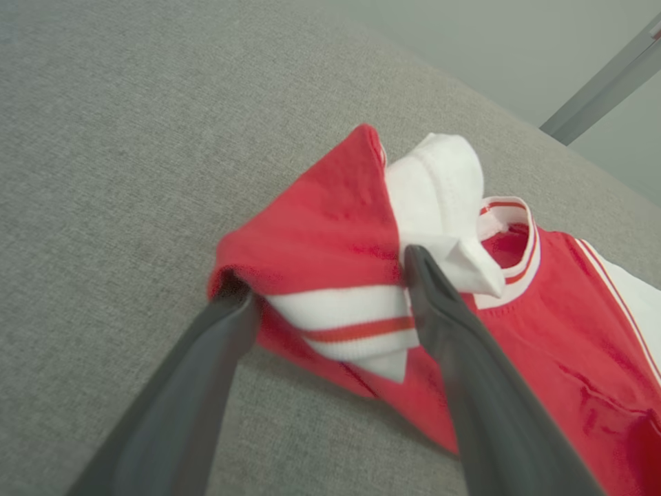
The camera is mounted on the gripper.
Input: How much further from the lens than the spot at (96, 373) is the spot at (113, 132)?
Output: 0.043 meters.
Input: Kindly provide the distance between the spot at (96, 373) and the spot at (204, 362).
Output: 0.078 meters.
Input: what is distance of the spot at (204, 362) to the camera
Output: 0.067 meters.
